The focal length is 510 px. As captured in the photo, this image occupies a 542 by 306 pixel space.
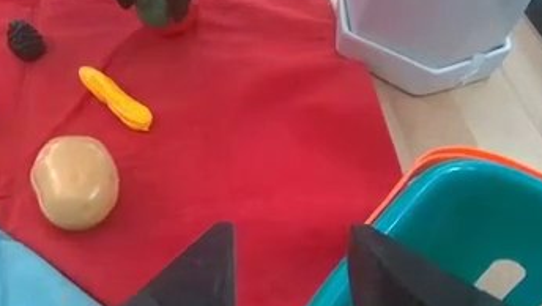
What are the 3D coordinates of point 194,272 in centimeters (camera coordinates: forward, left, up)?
(8.0, 1.2, -1.9)

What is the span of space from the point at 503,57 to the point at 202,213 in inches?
9.57

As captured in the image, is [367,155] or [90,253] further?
[367,155]

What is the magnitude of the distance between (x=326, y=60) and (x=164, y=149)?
0.132 metres

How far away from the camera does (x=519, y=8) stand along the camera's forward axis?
0.334 meters

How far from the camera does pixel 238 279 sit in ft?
0.842

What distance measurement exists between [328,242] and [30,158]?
177 mm

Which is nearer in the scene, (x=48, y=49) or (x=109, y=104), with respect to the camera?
(x=109, y=104)

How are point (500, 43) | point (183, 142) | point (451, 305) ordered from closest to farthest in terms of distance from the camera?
point (451, 305) < point (183, 142) < point (500, 43)

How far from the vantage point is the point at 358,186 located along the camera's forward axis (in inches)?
11.80

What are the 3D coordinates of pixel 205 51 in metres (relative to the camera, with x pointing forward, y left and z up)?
(0.361, 0.047, 0.072)

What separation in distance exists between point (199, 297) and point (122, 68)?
0.297m

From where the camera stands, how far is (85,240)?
0.844 feet

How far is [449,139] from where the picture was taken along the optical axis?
1.115ft

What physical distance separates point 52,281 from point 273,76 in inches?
7.41

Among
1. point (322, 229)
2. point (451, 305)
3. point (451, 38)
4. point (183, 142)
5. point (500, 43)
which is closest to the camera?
point (451, 305)

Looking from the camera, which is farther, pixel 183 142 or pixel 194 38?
pixel 194 38

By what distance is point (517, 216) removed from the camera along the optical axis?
214 millimetres

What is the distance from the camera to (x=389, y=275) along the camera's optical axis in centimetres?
8.3

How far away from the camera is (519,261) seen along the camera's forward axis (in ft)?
0.737

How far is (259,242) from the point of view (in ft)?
0.887

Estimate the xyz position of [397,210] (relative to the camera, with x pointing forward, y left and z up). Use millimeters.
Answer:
(177, -43, -20)

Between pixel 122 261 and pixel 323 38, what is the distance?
0.727 ft
